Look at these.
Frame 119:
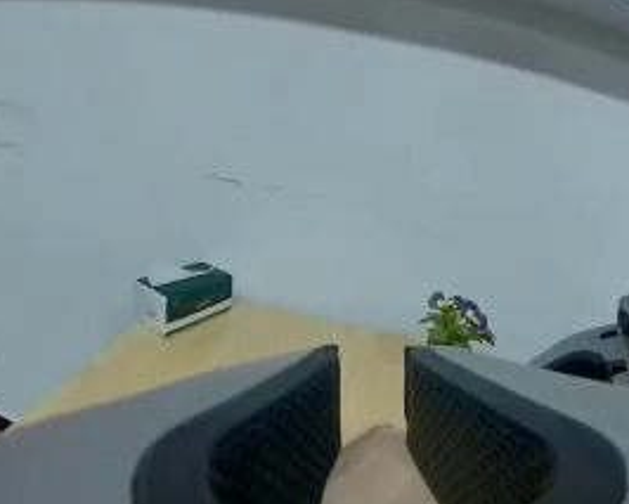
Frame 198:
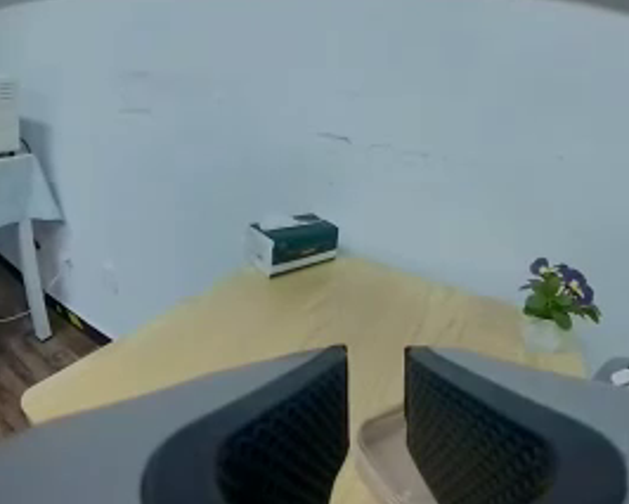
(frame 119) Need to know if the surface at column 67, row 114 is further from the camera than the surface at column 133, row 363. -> Yes.
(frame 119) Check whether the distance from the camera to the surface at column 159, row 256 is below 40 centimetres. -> No.
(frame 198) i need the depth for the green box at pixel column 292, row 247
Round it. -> 65 centimetres.
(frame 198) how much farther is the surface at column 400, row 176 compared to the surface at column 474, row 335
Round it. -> 12 centimetres.
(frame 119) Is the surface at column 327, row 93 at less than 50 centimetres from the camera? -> No.
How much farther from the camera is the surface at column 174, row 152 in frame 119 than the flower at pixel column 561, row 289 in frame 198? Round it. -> 24 centimetres.
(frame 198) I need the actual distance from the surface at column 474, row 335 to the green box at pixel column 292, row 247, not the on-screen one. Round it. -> 34 centimetres.
